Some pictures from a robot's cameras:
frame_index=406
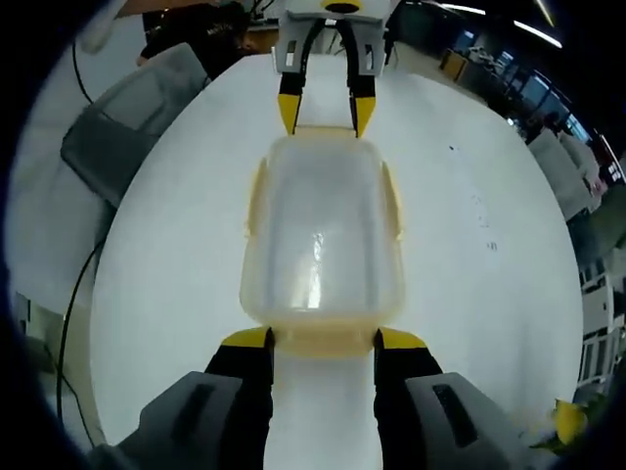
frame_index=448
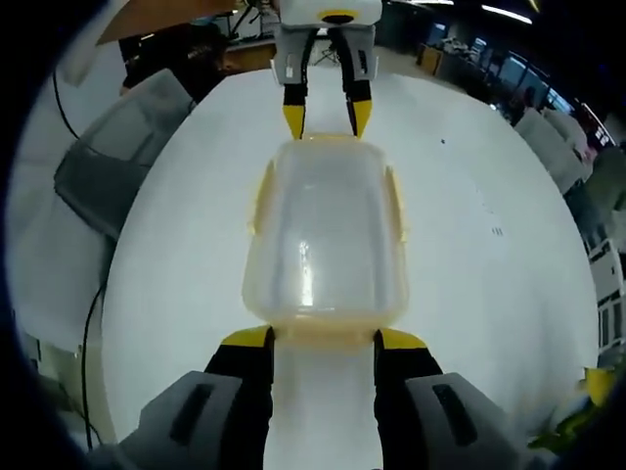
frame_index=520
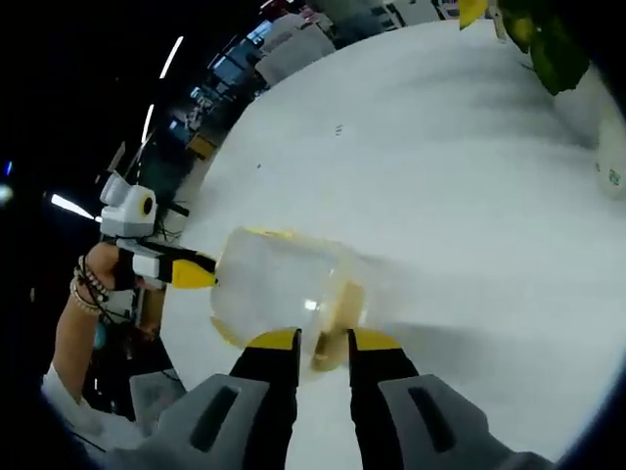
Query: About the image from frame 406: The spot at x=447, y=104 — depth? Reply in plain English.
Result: Close to 17.7 inches.
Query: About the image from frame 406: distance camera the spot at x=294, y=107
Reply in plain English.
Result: 6.6 inches from the camera.
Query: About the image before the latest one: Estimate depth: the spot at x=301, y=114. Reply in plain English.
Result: Approximately 7.0 inches.
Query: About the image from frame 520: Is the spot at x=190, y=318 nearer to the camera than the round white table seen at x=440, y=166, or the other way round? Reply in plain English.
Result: The round white table seen at x=440, y=166 is the nearer one.
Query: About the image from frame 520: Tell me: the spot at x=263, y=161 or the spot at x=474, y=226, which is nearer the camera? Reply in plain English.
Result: It's the spot at x=474, y=226.
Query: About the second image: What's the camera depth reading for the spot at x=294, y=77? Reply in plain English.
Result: Close to 5.9 inches.
